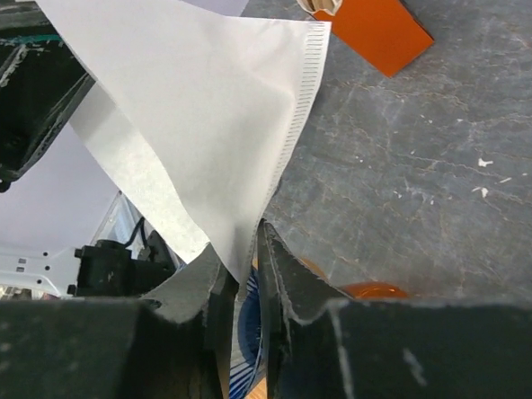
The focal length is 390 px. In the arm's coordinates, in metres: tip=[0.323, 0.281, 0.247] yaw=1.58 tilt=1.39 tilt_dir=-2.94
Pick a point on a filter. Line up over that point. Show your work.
Filter: pixel (204, 103)
Where the gripper would land: (467, 294)
Gap right in the image ≈ 0.022 m (measured parallel to the ground, though from here the point appears left of the landing spot)
Gap up in the image ≈ 0.027 m
Image right, in the arm's axes = (cos(yaw), sin(yaw)) = (cos(1.58), sin(1.58)) = (-0.009, 1.000)
Image up, in the arm's axes = (-sin(yaw), cos(yaw)) = (-1.000, -0.009)
Move = gap right × image right + gap up × image up = 0.022 × (-0.009, 1.000) + 0.027 × (-1.000, -0.009) = (-0.027, 0.022) m
Goal = tip + move = (0.323, 0.281) + (-0.027, 0.022) = (0.296, 0.303) m
Length of the move = √((-0.027)² + 0.022²) = 0.035 m
Already lined up (within 0.02 m)? 0.035 ≥ 0.02, so no
